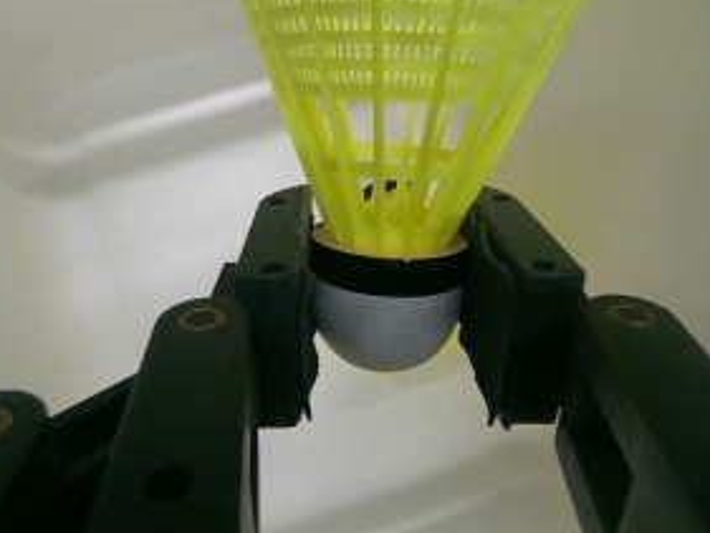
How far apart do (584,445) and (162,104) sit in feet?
0.643

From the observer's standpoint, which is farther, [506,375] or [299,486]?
[299,486]

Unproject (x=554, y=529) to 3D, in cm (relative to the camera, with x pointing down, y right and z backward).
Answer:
(10.7, 8.1, -22.5)

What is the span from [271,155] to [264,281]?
0.489 ft

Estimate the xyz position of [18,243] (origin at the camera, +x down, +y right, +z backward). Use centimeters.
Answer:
(-0.9, -13.0, -20.9)

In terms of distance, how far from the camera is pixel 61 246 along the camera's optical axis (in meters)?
0.210

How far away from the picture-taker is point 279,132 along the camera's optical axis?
218 mm

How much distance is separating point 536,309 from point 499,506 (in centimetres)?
17.4

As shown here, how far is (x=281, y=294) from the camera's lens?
7.9 centimetres

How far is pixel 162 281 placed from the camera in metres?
0.214

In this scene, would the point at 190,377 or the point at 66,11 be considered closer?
the point at 190,377

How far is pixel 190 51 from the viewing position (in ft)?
0.705

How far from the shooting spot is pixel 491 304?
8.7 centimetres

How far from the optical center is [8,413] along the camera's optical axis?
6.0cm

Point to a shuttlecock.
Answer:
[405,102]

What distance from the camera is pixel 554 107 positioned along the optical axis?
235 millimetres

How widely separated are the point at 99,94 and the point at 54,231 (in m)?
0.056

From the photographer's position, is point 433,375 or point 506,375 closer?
point 506,375
